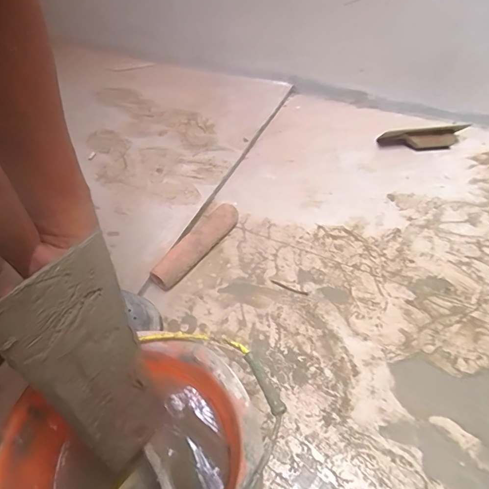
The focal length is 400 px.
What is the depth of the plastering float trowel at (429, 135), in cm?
94.3
